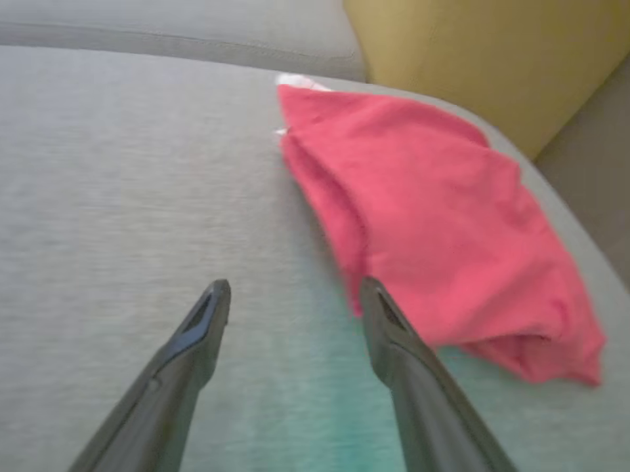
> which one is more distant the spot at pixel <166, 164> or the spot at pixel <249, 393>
The spot at pixel <166, 164>
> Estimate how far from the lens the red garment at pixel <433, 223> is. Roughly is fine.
About 147 mm
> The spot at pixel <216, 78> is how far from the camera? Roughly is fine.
About 274 mm
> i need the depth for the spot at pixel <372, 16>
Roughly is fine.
About 530 mm
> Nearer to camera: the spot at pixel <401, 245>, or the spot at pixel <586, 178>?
The spot at pixel <401, 245>
